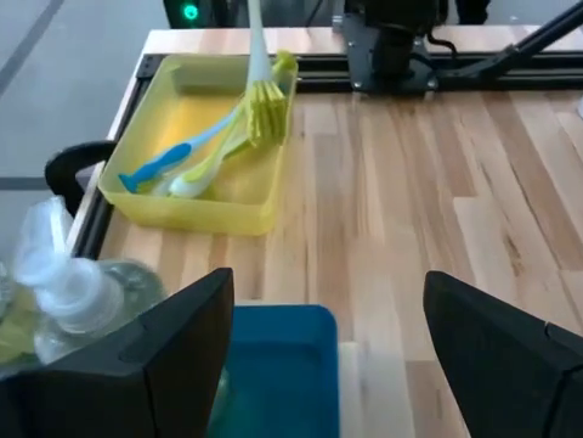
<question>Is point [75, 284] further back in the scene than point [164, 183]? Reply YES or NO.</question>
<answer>NO</answer>
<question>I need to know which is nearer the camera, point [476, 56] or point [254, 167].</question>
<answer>point [254, 167]</answer>
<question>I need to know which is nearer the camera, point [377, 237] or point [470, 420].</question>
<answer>point [470, 420]</answer>
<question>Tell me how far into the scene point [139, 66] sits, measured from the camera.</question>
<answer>613 millimeters</answer>
